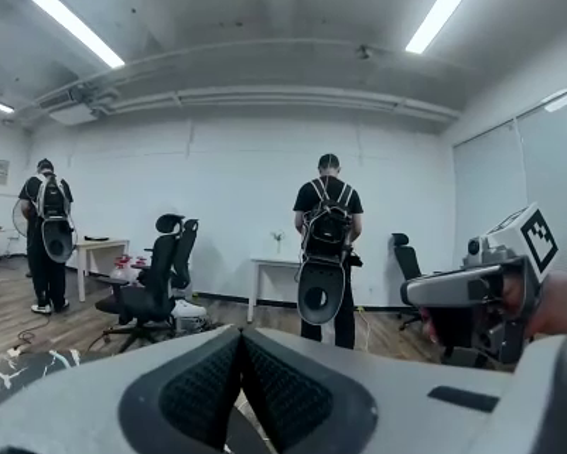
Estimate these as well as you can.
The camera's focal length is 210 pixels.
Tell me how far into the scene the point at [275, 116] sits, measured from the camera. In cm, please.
The camera is 295.6cm from the point at [275, 116].
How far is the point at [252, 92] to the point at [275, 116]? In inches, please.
Just about 24.6in.
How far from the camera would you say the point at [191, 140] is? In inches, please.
113.9in, roughly.
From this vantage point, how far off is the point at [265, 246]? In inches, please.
The camera is 114.3in from the point at [265, 246].
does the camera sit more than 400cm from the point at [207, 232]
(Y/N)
N
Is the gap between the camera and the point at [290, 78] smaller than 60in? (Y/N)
N
